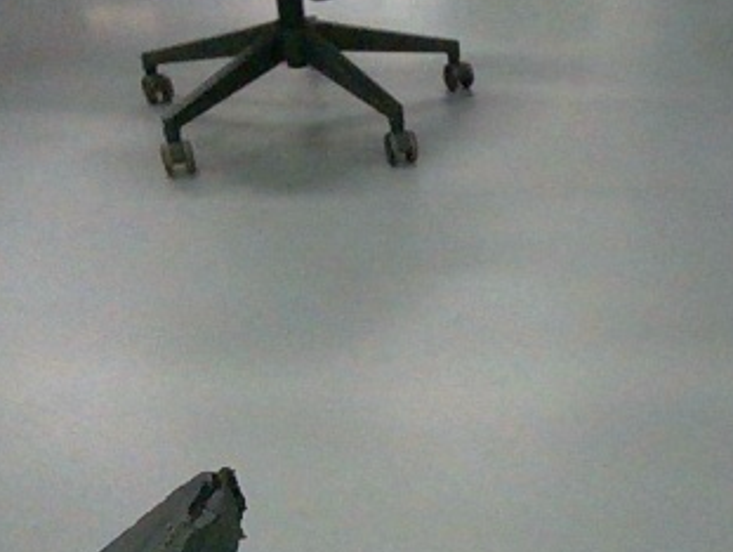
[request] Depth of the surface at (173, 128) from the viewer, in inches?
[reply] About 63.9 inches.
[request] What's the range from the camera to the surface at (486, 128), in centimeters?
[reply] About 172.1 centimeters.
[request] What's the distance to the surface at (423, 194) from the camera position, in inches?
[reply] About 58.9 inches.
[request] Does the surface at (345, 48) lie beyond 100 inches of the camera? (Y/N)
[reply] N.
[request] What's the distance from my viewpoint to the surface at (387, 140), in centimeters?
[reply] About 161.0 centimeters.
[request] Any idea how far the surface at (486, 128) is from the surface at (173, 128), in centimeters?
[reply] About 54.0 centimeters.
